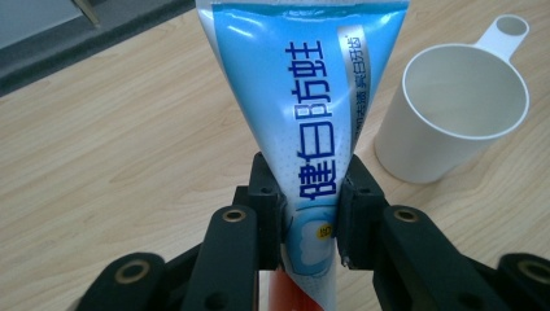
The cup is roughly 3.0 inches across.
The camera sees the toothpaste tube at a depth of 3.2 inches.
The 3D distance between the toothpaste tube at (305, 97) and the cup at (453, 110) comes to 8.3 inches.
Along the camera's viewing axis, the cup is 9.3 inches out.
